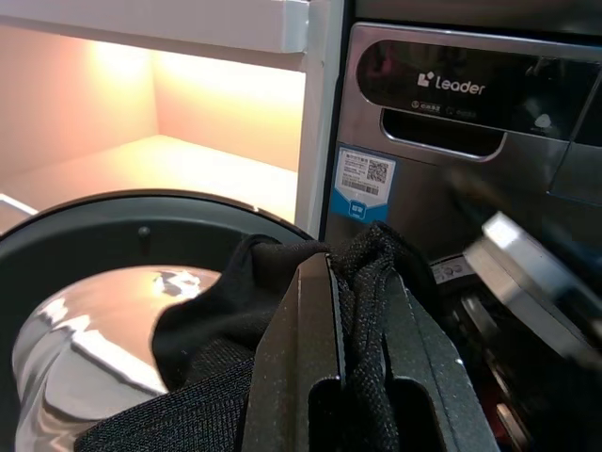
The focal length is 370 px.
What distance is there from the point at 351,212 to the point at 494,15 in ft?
0.680

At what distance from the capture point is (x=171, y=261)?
1.075 feet

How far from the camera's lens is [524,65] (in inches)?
10.59

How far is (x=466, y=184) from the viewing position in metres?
0.327

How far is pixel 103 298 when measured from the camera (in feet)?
1.072

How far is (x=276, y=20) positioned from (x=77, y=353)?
329mm

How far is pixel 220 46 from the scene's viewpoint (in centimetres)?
33.8

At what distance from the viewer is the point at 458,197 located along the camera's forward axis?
0.335 metres

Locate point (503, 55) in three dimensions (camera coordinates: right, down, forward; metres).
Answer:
(0.153, -0.131, 0.272)

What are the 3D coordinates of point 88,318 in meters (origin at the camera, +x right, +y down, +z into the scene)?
(-0.186, 0.078, 0.325)

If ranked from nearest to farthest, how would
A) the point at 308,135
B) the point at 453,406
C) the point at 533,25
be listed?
the point at 453,406, the point at 533,25, the point at 308,135

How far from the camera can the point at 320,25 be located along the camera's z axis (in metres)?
0.306

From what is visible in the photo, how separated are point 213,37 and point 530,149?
28.5cm

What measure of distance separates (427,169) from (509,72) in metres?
0.098

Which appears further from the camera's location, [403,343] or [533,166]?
[533,166]

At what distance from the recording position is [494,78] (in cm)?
28.2

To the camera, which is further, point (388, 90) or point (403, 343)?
point (388, 90)
